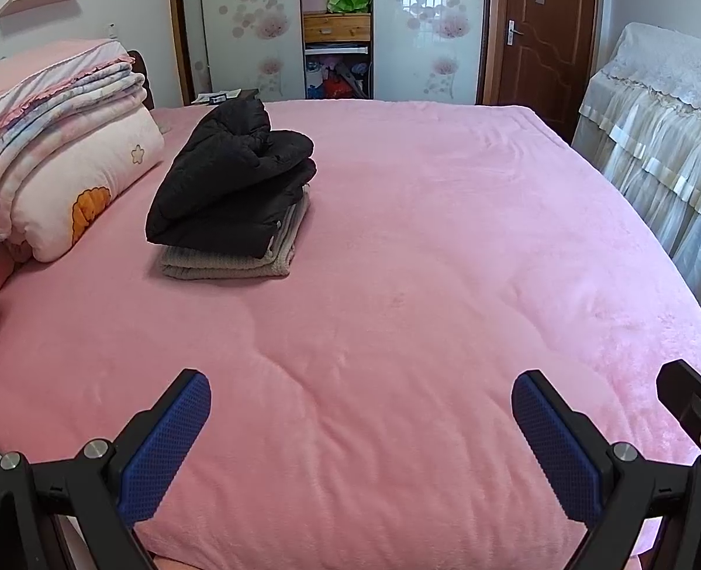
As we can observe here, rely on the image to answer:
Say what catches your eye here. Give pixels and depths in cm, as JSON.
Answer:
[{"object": "pink bed", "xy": [417, 342], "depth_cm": 53.2}, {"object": "folded beige garment", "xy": [237, 263], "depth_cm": 63.6}, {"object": "folded black jacket", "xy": [234, 179], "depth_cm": 55.6}]

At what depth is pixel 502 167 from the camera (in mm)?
972

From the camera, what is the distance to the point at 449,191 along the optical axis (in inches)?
34.44

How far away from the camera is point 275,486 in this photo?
1.239 feet

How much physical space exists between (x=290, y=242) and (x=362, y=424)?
1.275 feet

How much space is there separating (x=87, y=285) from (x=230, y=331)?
40.5 centimetres

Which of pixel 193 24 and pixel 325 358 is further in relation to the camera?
pixel 193 24

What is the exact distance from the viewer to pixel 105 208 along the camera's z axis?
874 mm

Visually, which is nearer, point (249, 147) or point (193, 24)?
point (249, 147)

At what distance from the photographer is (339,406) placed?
45.8 cm

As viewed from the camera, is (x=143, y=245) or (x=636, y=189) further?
(x=636, y=189)

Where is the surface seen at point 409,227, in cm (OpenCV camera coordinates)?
(12.6, -12.2, 76.2)

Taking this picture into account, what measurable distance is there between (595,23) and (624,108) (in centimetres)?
145.9

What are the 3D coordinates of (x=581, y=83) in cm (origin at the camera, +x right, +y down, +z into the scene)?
(189.6, -164.3, 219.4)

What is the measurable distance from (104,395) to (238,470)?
0.26 metres

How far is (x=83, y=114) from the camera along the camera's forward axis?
676mm

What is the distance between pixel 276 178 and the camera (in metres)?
0.62

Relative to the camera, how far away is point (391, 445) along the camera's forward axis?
41.4cm
